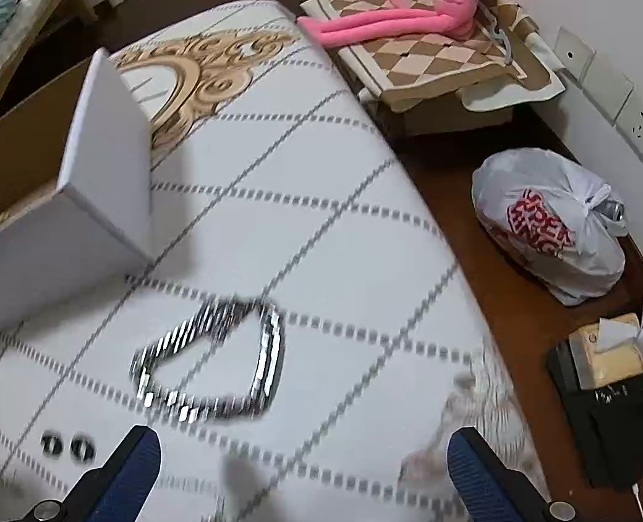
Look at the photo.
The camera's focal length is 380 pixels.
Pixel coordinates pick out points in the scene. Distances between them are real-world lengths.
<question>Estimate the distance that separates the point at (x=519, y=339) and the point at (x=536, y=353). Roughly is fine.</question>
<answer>about 4 centimeters</answer>
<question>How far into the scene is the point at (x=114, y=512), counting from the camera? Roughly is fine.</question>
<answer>about 7 centimeters</answer>
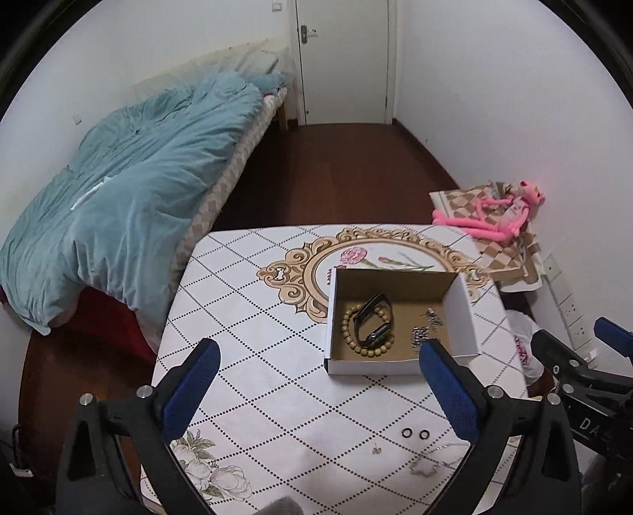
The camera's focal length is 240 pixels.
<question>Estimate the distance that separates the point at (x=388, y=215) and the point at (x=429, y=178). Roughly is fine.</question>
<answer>about 55 centimeters</answer>
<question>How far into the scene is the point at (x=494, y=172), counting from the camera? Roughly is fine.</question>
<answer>about 84 centimeters</answer>
